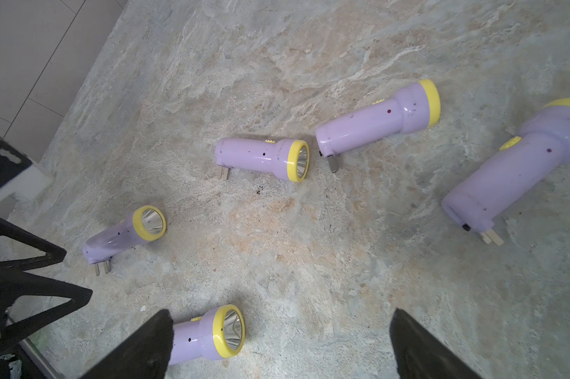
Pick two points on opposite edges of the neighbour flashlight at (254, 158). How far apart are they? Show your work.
Physical size ≈ 12.3 cm
Edge pixels: (216, 157), (309, 161)
Size in pixels = √((309 - 216)² + (161 - 157)²) = 93 px
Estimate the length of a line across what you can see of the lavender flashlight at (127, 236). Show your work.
Physical size ≈ 12.8 cm
Edge pixels: (88, 262), (162, 213)
Size in pixels = √((162 - 88)² + (262 - 213)²) = 89 px
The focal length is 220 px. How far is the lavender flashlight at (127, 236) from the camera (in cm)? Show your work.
Depth = focal length · physical size / size in pixels = 220 · 12.8 / 89 = 31.6 cm
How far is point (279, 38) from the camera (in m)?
0.366
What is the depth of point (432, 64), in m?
0.271
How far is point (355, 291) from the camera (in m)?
0.232
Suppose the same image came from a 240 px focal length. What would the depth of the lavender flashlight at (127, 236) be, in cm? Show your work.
Depth = focal length · physical size / size in pixels = 240 · 12.8 / 89 = 34.5 cm
